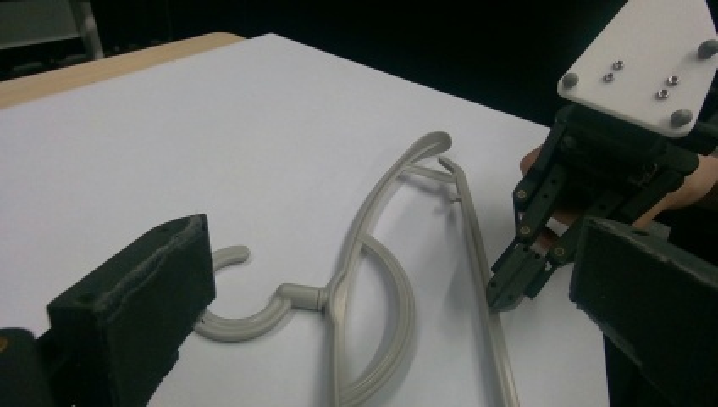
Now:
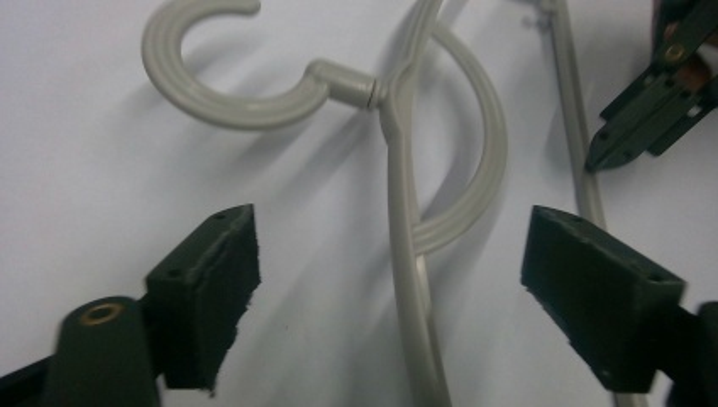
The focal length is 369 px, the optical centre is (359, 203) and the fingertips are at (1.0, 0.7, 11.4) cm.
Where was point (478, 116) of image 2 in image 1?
[393, 298]
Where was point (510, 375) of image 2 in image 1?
out of view
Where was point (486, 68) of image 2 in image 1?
[399, 258]
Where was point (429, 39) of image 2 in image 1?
[361, 247]
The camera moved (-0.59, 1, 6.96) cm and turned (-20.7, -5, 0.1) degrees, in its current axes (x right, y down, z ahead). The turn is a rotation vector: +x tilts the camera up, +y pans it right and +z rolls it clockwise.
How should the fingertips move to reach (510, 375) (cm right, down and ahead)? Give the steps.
In image 1: out of view, so can't triangulate
Estimated depth ≈ 12.9 cm
Right of the camera = (x - centre x) * depth / focal length = (510 - 359) * 12.9 / 369 = 5.3 cm
Down from the camera = (y - centre y) * depth / focal length = (375 - 203) * 12.9 / 369 = 6.0 cm
Offset = (right, down, depth) - fingertips = (5.3, 6.0, 12.9) - (1.0, 0.7, 11.4) = (4.3, 5.3, 1.5) cm
If I closed now, would that point be between the fingertips? no
